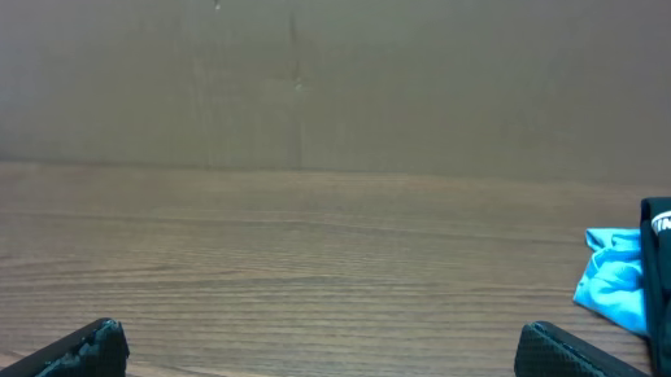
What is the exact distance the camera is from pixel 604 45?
0.528 meters

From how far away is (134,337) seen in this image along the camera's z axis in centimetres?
34.0

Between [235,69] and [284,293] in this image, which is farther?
[235,69]

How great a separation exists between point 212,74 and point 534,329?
0.583 meters

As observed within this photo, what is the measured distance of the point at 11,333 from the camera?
34.3cm

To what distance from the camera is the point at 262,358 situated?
0.323 metres

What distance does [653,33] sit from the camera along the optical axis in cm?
51.5

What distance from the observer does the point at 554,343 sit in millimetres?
83

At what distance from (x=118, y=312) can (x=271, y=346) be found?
148mm

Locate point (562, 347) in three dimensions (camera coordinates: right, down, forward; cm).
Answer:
(4.3, 3.0, 8.0)

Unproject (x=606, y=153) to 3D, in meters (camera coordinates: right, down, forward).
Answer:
(0.371, -0.048, 0.585)

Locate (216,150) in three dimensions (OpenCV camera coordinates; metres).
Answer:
(-0.185, -0.058, 0.647)

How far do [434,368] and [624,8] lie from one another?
48.1 centimetres

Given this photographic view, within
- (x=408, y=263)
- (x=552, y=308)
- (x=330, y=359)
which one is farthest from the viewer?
(x=408, y=263)

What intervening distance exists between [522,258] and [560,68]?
267 millimetres

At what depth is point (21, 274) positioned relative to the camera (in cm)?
41.6

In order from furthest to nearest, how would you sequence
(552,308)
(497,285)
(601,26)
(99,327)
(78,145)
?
(78,145) → (601,26) → (497,285) → (552,308) → (99,327)

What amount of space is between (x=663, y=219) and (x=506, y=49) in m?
0.277

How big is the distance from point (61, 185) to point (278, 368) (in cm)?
48.7

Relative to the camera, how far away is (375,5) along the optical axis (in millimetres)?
535

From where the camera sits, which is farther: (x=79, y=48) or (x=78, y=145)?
(x=78, y=145)

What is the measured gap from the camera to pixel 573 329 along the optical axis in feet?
1.146

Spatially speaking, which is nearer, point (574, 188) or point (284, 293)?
point (284, 293)
